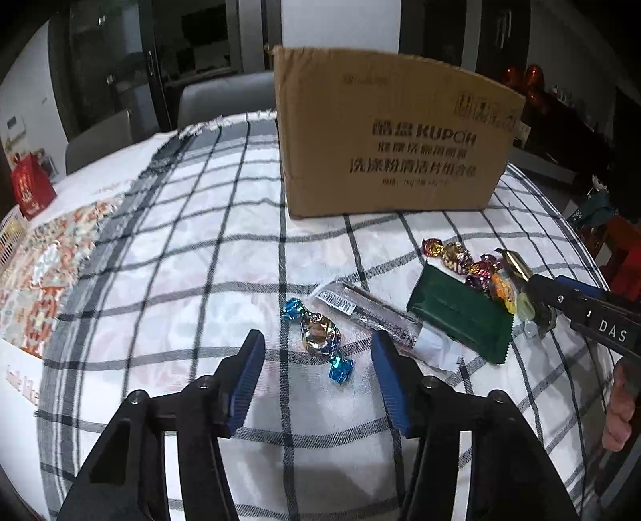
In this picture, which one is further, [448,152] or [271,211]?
[271,211]

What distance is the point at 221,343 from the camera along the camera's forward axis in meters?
0.150

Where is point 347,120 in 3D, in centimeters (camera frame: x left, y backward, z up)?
(-2.1, -15.1, 10.9)

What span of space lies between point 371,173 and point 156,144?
1.742 feet

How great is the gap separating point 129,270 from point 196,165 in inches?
8.09

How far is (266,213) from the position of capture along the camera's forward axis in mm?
232

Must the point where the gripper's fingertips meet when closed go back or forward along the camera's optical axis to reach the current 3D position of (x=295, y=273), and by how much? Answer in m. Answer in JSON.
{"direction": "forward", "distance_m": 0.056}

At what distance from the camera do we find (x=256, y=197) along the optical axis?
251mm

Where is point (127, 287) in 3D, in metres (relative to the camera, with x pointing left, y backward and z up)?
(0.175, -0.177, -0.014)

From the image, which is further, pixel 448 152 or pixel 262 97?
pixel 262 97

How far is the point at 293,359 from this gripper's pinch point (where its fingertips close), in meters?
0.028

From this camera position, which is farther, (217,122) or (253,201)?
(217,122)

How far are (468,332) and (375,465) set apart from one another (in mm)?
104

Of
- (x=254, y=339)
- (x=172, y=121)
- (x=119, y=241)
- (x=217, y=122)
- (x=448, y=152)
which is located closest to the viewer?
(x=254, y=339)

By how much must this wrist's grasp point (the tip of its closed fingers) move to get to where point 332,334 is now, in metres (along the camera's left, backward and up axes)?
(-0.009, -0.012, -0.002)

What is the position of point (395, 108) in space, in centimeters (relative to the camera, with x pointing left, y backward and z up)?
(-5.7, -14.5, 12.0)

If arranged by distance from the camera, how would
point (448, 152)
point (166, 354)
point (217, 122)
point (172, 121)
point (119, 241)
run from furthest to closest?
1. point (172, 121)
2. point (217, 122)
3. point (119, 241)
4. point (448, 152)
5. point (166, 354)

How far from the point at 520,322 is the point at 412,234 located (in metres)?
0.129

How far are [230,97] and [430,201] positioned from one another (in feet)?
1.885

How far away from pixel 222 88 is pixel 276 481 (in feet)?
2.425

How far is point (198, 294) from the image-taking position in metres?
0.174

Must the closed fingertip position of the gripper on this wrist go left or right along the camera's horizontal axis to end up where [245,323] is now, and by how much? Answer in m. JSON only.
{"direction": "left", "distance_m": 0.049}

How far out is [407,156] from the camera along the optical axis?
7.07 inches

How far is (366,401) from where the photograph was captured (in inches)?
5.02

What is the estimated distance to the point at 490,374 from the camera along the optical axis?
0.426 feet

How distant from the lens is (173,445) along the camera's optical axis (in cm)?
10.4

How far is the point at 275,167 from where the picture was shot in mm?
293
